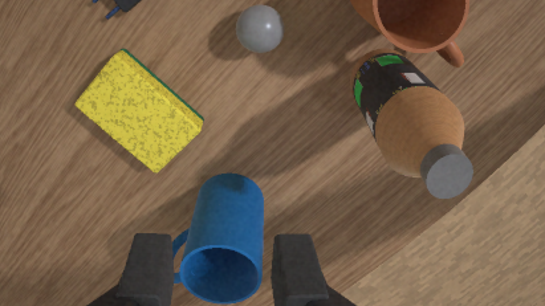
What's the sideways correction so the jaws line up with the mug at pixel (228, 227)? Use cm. right by 0.5
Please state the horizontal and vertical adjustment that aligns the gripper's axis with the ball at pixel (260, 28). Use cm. right by 2.9, then up by 2.7
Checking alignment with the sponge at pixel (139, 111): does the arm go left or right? left
